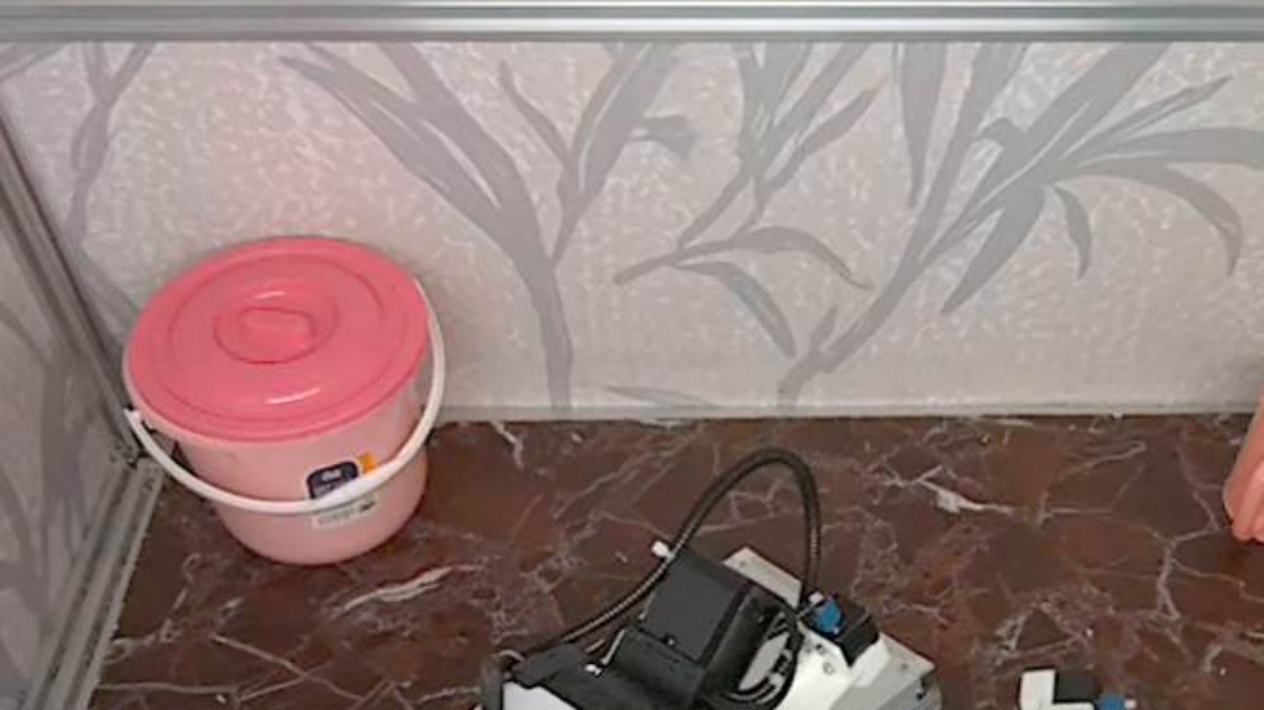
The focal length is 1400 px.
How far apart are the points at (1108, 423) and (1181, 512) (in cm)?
11.4
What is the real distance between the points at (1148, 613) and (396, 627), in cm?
59.1
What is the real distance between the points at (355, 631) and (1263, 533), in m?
0.727
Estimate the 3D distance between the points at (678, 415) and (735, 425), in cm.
5.3
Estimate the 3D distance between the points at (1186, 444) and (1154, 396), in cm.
7.1
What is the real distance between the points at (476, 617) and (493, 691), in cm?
49.0
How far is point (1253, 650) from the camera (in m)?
1.083
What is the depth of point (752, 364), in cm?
123.7
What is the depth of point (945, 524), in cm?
116.5
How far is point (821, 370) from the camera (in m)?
1.243
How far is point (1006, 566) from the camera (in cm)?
114.0
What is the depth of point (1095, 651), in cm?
108.0
